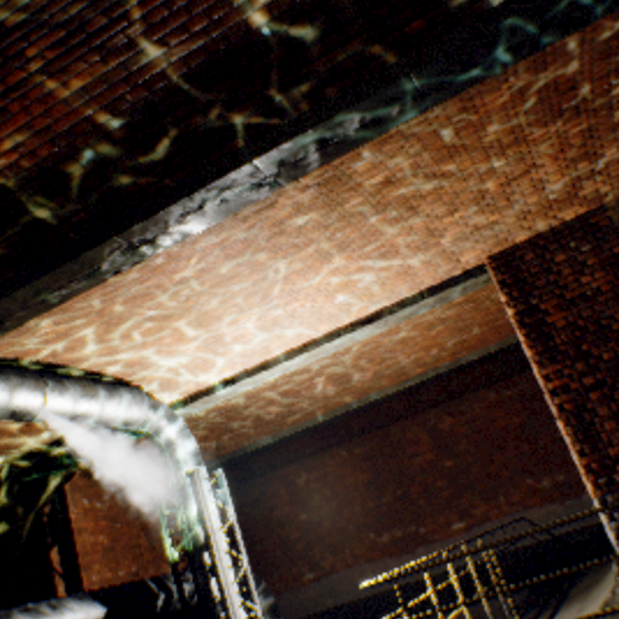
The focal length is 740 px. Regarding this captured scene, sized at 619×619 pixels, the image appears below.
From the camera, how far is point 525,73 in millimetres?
6012

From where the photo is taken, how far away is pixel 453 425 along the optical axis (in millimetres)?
19247

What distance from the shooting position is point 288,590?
20.1 m

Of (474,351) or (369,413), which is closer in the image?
(474,351)

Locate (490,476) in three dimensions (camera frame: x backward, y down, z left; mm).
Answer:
(-18672, 4071, -4426)

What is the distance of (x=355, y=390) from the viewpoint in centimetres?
1483

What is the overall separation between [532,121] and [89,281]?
4.43 metres

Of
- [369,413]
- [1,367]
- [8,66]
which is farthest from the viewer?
[369,413]

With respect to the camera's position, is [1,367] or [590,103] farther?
[1,367]

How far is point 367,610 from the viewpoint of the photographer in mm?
18887

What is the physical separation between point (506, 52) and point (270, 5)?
1.72m

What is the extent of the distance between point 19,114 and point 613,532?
24.2 feet

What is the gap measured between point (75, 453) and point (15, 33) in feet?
28.2

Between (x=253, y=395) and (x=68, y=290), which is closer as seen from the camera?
(x=68, y=290)

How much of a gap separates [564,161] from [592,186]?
0.79 meters

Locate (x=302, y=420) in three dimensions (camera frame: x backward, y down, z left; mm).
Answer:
(-15512, 2278, 165)

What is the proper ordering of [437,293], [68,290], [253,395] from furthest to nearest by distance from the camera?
[253,395] > [437,293] > [68,290]

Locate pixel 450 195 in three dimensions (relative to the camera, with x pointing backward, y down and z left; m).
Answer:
(-8.16, -1.26, -1.54)

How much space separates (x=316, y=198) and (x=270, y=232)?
2.40ft

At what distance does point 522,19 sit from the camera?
4.78 meters

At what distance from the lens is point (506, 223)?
898 centimetres

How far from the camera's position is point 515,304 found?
9.26 m

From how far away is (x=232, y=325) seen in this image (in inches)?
376
